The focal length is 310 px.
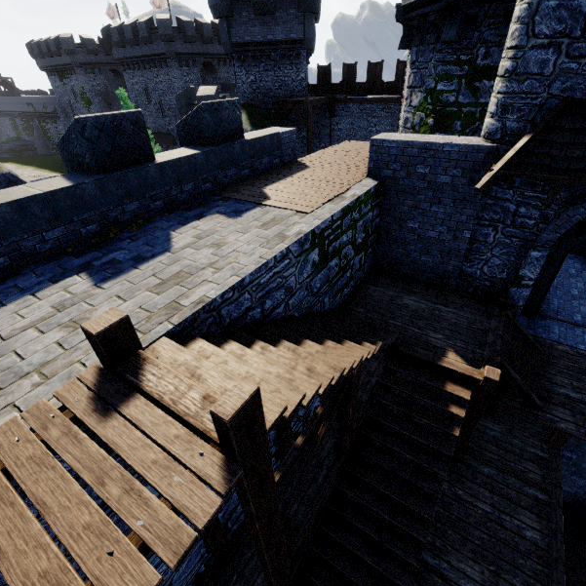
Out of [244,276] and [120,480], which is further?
[244,276]

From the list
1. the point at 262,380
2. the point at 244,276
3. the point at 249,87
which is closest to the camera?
the point at 262,380

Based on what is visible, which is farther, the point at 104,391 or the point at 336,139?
the point at 336,139

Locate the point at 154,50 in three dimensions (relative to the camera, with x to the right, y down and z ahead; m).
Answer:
(-14.93, -26.26, 33.81)

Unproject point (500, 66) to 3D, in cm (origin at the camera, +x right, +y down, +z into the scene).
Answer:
(451, -491, 667)

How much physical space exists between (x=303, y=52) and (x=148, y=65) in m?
24.8

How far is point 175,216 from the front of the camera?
6.98 metres

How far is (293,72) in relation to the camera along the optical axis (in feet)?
70.9

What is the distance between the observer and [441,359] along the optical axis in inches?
270

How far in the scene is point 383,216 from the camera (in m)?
9.21

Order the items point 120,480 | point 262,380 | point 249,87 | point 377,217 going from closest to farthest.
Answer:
1. point 120,480
2. point 262,380
3. point 377,217
4. point 249,87

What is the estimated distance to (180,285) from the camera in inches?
184

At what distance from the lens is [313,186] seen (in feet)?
27.1

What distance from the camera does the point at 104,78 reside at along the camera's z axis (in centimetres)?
4613

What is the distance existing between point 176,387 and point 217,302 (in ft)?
5.56

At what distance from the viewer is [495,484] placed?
25.1 ft

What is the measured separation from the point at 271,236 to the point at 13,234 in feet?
13.7

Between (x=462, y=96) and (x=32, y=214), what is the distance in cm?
1281

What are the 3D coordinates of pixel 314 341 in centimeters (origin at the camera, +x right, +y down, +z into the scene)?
(36, 80, 515)

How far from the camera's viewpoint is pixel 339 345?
16.6 ft

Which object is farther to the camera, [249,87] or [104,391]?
[249,87]

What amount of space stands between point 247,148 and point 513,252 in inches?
299

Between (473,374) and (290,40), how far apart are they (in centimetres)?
2311
